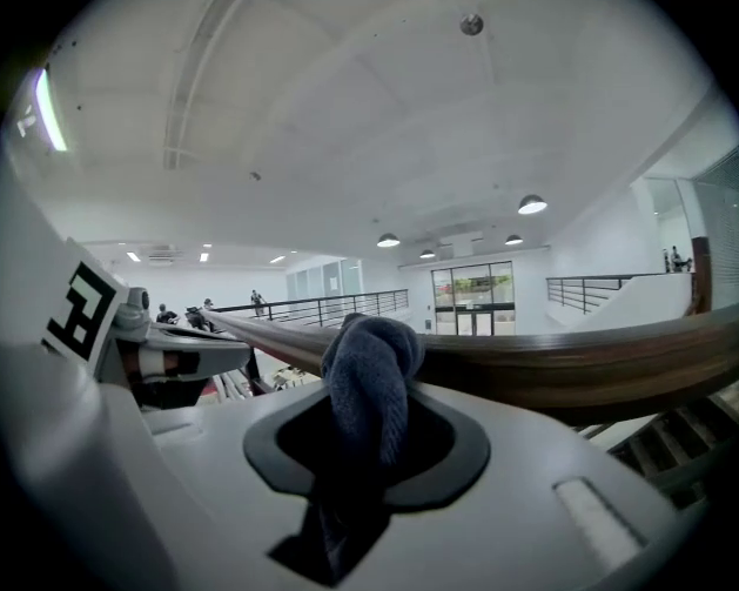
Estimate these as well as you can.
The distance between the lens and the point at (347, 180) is 3.44 m.
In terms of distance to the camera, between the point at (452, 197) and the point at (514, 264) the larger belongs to the point at (514, 264).
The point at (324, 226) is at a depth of 4.26 m.
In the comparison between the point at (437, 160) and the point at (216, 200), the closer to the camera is the point at (216, 200).
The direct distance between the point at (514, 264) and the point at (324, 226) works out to 6.95 m.
